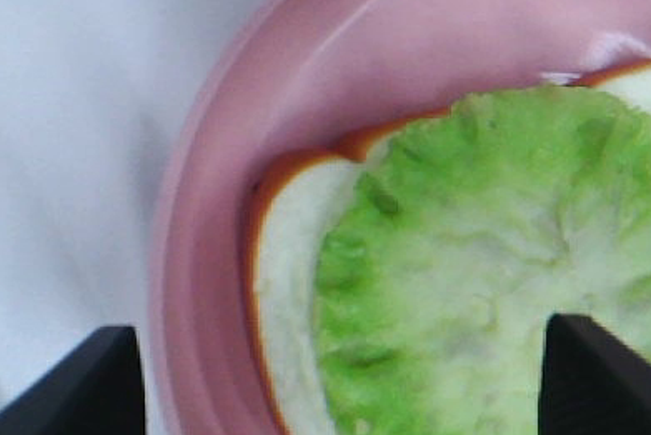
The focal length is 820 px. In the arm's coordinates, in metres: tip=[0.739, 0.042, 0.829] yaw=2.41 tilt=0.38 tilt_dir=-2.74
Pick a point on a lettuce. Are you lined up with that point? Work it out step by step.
Lettuce: pixel (540, 250)
Going straight down, the gripper lands at: (275, 285)
Offset right in the image: about 0.065 m
Offset up in the image: about 0.009 m
Image right, in the arm's axes = (cos(yaw), sin(yaw)) = (cos(2.41), sin(2.41)) = (-0.744, 0.668)
Image up, in the arm's axes = (-sin(yaw), cos(yaw)) = (-0.668, -0.744)
Move = offset right * image right + offset up * image up = 0.065 * (-0.744, 0.668) + 0.009 * (-0.668, -0.744) = (-0.054, 0.037) m
New position = tip + move = (0.739, 0.042) + (-0.054, 0.037) = (0.685, 0.079) m
Distance to move = sqrt((-0.054)^2 + 0.037^2) = 0.065 m
Lined up (within 0.02 m)? 0.065 >= 0.02, so no
